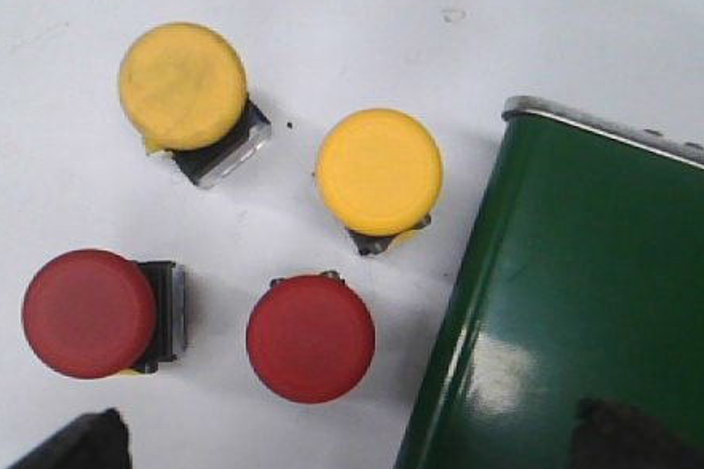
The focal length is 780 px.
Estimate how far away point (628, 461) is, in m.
0.102
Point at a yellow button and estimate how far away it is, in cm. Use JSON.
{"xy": [181, 74], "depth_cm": 23.4}
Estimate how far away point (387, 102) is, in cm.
31.0
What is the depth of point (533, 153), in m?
0.241
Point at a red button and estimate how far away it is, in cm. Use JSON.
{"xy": [88, 305], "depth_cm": 22.9}
